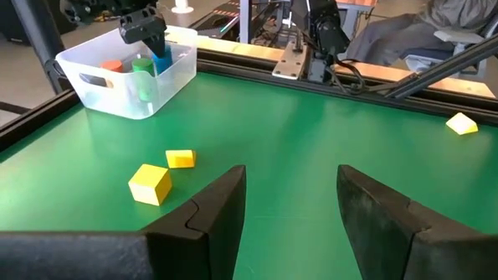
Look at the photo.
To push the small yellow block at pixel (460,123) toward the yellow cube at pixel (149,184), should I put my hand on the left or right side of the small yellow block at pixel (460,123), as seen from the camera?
Right
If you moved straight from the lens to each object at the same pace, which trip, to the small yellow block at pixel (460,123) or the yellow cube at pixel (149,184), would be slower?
The small yellow block
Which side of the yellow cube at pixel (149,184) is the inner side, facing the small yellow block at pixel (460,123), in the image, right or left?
Right
